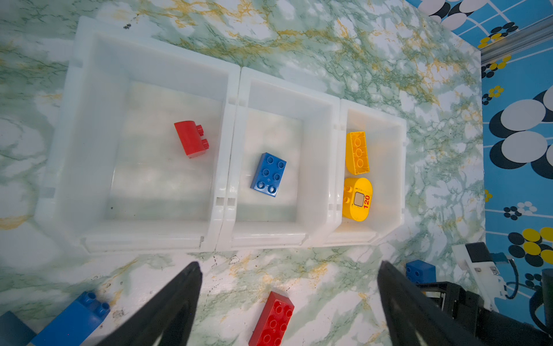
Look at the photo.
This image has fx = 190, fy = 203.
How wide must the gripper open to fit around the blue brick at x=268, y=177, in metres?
0.035

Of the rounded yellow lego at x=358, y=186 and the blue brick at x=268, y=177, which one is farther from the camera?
rounded yellow lego

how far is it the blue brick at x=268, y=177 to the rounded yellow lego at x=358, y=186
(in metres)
0.141

